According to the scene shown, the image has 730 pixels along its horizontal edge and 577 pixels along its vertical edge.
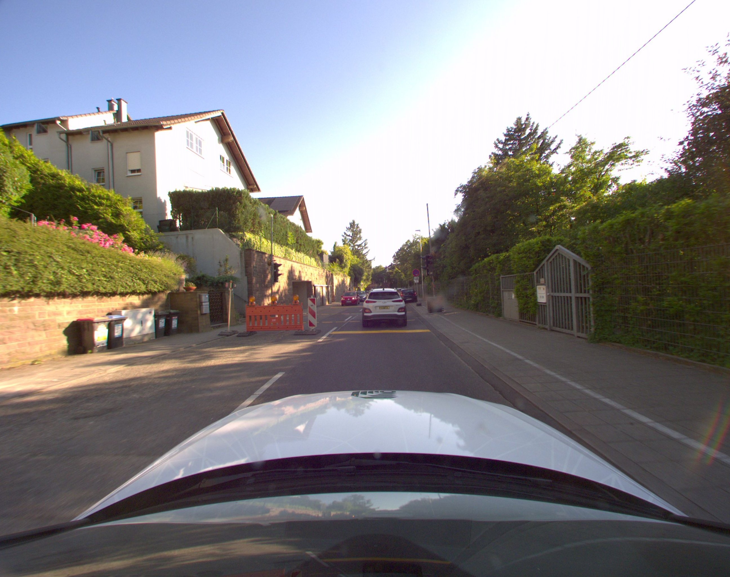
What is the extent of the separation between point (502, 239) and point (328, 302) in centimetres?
2143

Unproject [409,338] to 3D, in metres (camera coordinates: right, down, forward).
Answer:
(1.22, 1.56, 8.40)

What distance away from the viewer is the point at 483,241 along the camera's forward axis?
15.2 m

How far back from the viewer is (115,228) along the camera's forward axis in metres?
12.6

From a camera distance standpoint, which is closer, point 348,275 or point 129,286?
point 129,286

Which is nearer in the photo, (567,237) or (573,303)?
(573,303)

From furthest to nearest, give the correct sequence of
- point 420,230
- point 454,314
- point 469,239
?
point 420,230 → point 469,239 → point 454,314

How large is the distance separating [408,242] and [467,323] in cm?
4848

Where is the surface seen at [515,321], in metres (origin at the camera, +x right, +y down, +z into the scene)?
(5.24, 1.24, 9.84)

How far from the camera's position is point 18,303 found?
618cm

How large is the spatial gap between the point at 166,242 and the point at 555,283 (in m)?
18.6

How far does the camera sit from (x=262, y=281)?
16.0m

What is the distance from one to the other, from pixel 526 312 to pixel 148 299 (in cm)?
1307

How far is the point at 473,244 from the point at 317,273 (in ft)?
54.5

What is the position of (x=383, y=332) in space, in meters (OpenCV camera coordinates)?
(0.47, 1.58, 9.71)

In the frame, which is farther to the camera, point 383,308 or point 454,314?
point 454,314

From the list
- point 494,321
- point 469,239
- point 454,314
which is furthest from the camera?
point 469,239

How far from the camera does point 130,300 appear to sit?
896 centimetres

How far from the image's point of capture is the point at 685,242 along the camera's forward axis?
4670mm

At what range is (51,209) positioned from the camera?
13.2m

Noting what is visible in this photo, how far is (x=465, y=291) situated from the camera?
16.3 metres

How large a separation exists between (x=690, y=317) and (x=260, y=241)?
1855 centimetres

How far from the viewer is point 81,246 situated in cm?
747
